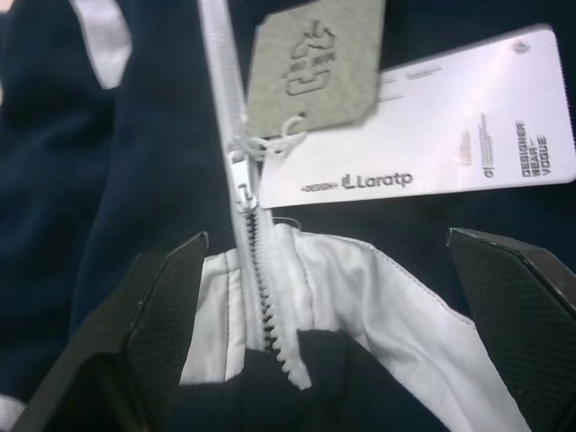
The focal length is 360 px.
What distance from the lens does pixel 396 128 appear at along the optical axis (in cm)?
13.7

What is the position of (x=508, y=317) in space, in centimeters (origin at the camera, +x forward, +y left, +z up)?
(7.5, -4.7, -2.2)

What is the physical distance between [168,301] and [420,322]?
7.9 cm

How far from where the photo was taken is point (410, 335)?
11.2 cm

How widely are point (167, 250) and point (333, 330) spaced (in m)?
0.070

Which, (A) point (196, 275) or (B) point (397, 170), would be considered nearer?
(A) point (196, 275)

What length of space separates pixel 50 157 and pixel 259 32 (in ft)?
0.410

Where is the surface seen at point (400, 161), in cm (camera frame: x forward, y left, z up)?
(13.3, -4.2, 2.1)

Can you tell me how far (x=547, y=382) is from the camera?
2.55 inches

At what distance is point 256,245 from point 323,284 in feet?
0.104

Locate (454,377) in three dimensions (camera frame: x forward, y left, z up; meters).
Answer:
(0.109, -0.051, -0.050)

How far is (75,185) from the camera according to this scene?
0.574 ft

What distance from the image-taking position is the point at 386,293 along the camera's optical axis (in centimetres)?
11.9

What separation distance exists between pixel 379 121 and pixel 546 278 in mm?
91

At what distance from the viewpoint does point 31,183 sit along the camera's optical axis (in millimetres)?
177

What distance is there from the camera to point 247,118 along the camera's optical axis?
16.3cm

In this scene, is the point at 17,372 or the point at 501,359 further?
the point at 17,372

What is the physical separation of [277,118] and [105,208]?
85 millimetres

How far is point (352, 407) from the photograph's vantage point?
0.366 feet

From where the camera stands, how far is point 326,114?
148mm

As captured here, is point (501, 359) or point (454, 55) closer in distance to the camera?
point (501, 359)
